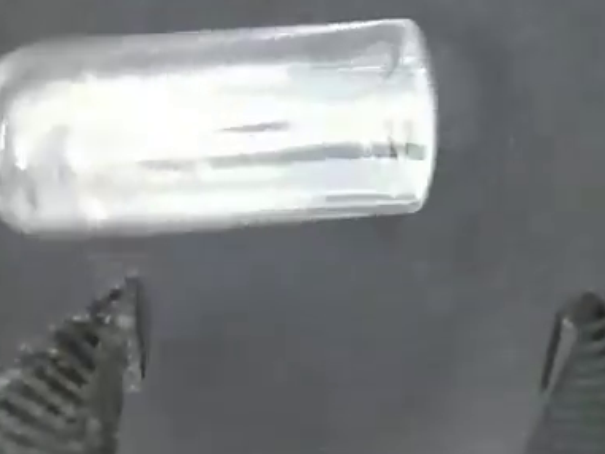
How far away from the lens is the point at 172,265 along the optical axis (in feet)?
0.667

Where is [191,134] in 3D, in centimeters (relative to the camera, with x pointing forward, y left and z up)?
(18.3, 2.8, 2.4)

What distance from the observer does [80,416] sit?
3.82 inches

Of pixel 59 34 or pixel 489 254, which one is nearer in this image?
pixel 59 34

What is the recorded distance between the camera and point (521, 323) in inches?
8.99

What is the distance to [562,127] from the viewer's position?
0.199 metres

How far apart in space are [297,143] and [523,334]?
0.316 feet

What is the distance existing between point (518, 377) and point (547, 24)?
0.363 feet

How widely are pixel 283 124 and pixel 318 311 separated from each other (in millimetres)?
62

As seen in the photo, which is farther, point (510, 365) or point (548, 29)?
point (510, 365)

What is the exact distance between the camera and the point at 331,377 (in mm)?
230

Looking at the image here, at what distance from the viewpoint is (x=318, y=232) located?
20.4 cm

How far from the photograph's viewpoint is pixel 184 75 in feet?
0.578

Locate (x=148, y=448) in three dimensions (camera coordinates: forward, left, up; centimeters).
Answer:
(23.5, 5.0, -7.3)

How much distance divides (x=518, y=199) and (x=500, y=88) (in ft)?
0.110

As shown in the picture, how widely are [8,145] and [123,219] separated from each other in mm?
36

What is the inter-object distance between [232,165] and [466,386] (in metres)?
0.108

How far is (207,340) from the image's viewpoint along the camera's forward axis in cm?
21.7

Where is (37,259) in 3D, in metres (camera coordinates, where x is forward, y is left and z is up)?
(0.197, 0.074, -0.009)

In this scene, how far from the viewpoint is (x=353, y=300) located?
0.217m

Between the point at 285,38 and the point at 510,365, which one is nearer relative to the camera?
the point at 285,38
